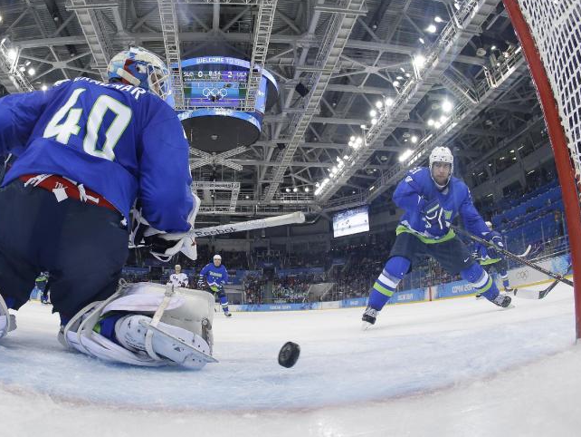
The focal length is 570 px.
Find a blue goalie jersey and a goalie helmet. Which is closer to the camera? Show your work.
Blue goalie jersey: at (94, 145), depth ~ 195.2 cm
Goalie helmet: at (141, 72), depth ~ 234.5 cm
Comparison: 195.2 < 234.5
Closer to the camera: blue goalie jersey
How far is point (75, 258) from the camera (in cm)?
190.4
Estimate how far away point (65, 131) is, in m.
1.934
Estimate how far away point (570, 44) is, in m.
1.717
